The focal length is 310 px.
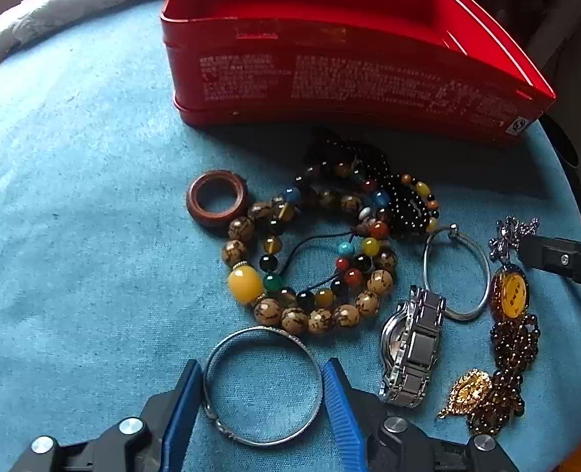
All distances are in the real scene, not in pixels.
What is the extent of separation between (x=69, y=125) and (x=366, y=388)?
234 mm

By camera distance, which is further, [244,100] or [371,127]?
[371,127]

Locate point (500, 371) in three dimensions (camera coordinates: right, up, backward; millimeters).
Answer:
(112, -63, -124)

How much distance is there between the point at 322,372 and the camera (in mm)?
122

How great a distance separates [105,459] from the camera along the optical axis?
1.96 inches

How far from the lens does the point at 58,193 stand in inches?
5.55

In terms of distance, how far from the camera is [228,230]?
5.41 inches

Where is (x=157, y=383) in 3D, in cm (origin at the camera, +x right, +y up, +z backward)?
(-5.6, -6.1, -11.2)

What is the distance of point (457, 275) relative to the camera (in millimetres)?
150

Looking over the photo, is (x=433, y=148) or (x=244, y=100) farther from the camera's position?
(x=433, y=148)

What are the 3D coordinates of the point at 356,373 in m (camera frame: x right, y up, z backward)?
(0.030, -0.059, -0.124)

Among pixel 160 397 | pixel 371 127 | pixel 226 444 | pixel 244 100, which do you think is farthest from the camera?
pixel 371 127

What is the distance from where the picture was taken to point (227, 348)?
12.2 centimetres

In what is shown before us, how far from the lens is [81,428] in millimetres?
96

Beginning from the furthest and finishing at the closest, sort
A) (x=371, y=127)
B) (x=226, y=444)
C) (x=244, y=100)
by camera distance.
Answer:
1. (x=371, y=127)
2. (x=244, y=100)
3. (x=226, y=444)

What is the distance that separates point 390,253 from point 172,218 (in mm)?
104

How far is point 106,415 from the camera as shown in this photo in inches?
4.00

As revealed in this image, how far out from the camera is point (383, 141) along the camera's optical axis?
0.589 ft

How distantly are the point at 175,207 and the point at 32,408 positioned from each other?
5.01 inches

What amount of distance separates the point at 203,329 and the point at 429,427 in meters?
0.116

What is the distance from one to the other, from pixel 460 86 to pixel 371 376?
166mm

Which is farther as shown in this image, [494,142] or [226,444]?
[494,142]

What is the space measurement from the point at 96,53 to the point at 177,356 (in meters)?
0.253
